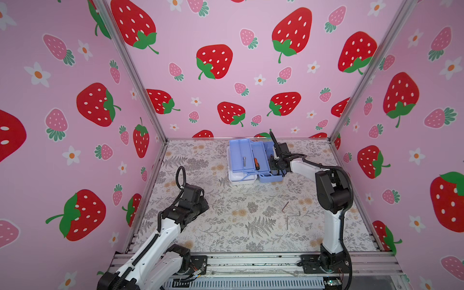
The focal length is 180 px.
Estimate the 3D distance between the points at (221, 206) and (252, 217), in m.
0.174
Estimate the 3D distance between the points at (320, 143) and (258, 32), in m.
0.789
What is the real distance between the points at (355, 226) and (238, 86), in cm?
93.7
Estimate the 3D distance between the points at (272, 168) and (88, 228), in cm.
82.3
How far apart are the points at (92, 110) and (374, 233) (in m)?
1.372
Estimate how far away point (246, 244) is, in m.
0.810
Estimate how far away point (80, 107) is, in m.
0.610
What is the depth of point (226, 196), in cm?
96.9
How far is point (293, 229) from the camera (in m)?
0.853
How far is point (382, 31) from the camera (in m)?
0.787
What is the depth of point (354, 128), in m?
1.043
